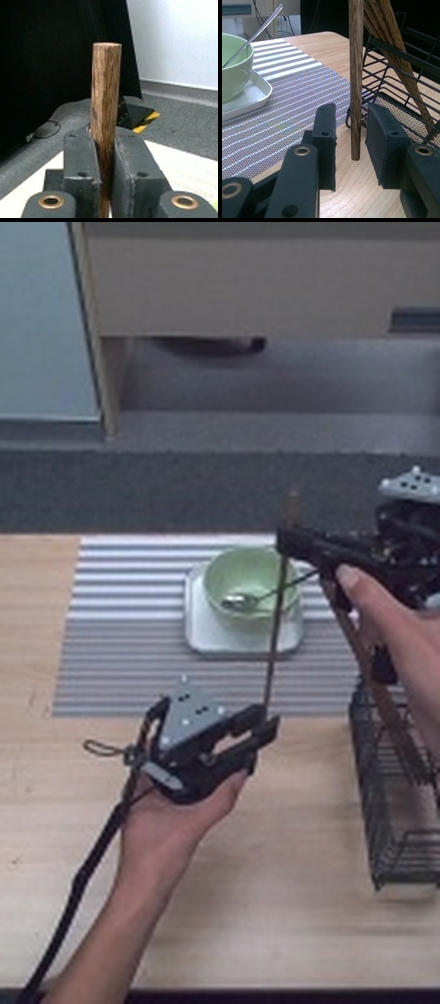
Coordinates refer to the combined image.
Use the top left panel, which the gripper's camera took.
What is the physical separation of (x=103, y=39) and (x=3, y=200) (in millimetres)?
1146

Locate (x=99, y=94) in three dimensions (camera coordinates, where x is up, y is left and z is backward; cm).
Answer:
(0.4, 0.3, -9.3)

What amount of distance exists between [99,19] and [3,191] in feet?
3.203

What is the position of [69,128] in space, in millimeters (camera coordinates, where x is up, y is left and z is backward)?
(-117, 239, -1850)

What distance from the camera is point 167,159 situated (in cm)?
55.4

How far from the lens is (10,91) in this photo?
1565mm

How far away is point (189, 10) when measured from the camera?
1597 mm

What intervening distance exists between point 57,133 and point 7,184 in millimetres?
445

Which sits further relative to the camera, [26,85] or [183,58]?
[183,58]

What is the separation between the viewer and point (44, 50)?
5.419ft

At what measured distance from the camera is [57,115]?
6.662 ft

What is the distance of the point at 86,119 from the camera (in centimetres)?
188.9

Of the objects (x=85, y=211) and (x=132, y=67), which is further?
(x=132, y=67)

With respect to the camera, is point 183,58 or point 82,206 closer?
point 82,206

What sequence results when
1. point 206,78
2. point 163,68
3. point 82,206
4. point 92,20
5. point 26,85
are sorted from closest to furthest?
point 82,206 → point 92,20 → point 26,85 → point 206,78 → point 163,68

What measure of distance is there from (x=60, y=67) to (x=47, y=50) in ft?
0.442

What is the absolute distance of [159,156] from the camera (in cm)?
56.5

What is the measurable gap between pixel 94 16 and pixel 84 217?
149.9 centimetres

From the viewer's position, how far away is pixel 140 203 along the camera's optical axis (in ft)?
0.256

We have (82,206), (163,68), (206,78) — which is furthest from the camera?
(163,68)

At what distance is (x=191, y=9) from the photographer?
5.198 feet

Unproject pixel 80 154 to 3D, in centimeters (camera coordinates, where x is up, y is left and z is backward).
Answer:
(-1.3, 0.8, -8.7)

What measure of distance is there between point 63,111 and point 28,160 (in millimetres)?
493
